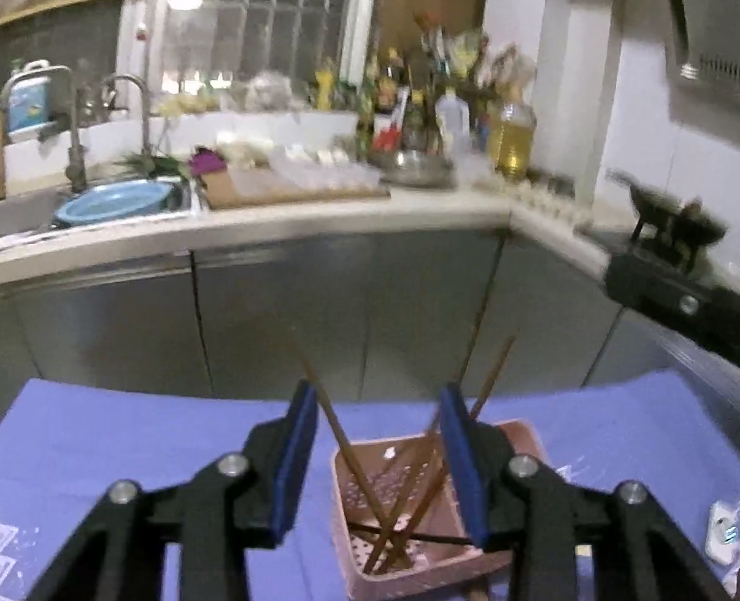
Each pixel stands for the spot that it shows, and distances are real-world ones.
dist the point at (494, 277) to the point at (204, 152) ... 833 mm.
dist the point at (378, 227) to the point at (481, 470) ... 688 mm.
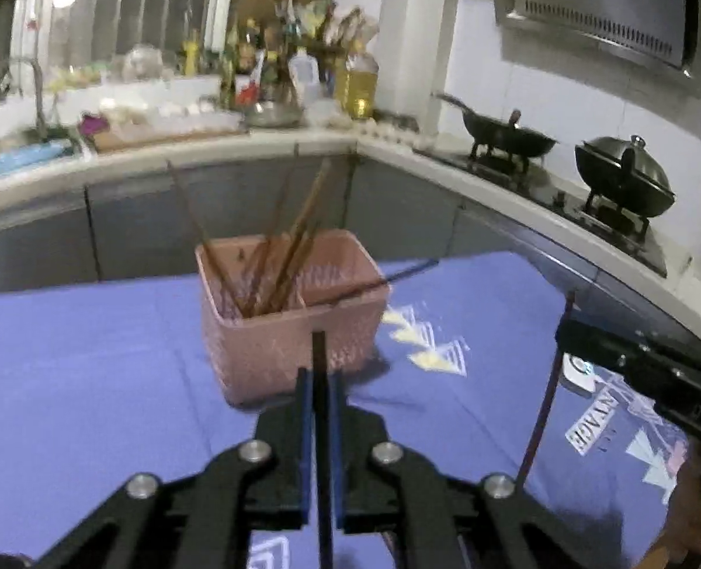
dist the point at (159, 393) to the point at (51, 226) ... 514 mm.
dist the point at (582, 403) to the point at (249, 456) ... 489 mm.
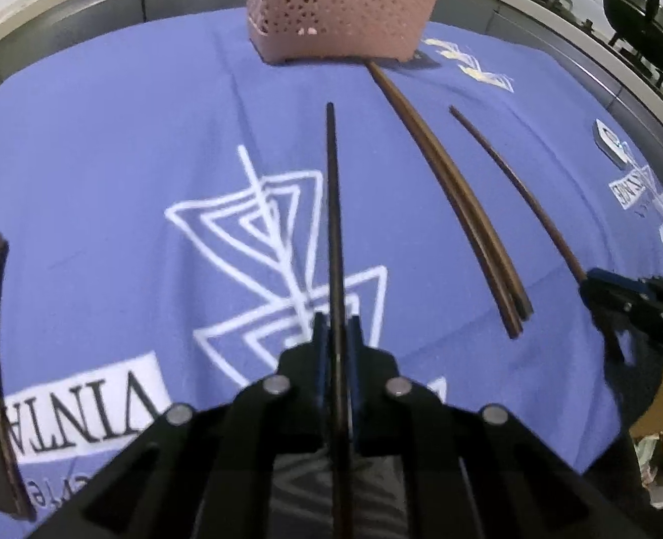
dist the point at (102, 453) to the point at (503, 295) ... 203 mm.
dist the point at (373, 491) to the point at (164, 93) ... 267 mm.
